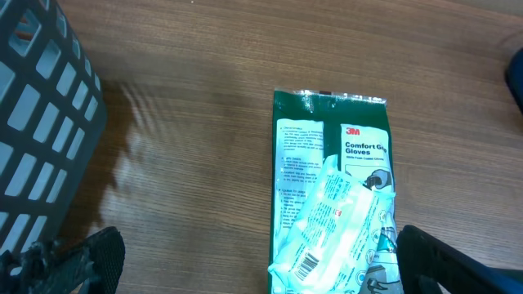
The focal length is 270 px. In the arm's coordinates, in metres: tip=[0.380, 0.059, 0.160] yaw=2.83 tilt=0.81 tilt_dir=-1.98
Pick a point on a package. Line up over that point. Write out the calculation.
Package: pixel (328, 249)
Where the gripper would land: (243, 243)
Error right in the image ≈ 0.072 m
Error up in the image ≈ -0.004 m
Image right, in the arm's axes = (cos(yaw), sin(yaw)) = (cos(2.83), sin(2.83)) = (-0.952, 0.307)
Image up, in the arm's axes = (-sin(yaw), cos(yaw)) = (-0.307, -0.952)
Move = error right × image right + error up × image up = 0.072 × (-0.952, 0.307) + (-0.004) × (-0.307, -0.952) = (-0.067, 0.026) m
Goal = tip + move = (0.380, 0.059) + (-0.067, 0.026) = (0.313, 0.085) m
Length of the move = √((-0.067)² + 0.026²) = 0.072 m
Lined up to begin with (within 0.02 m)? 0.072 ≥ 0.02, so no
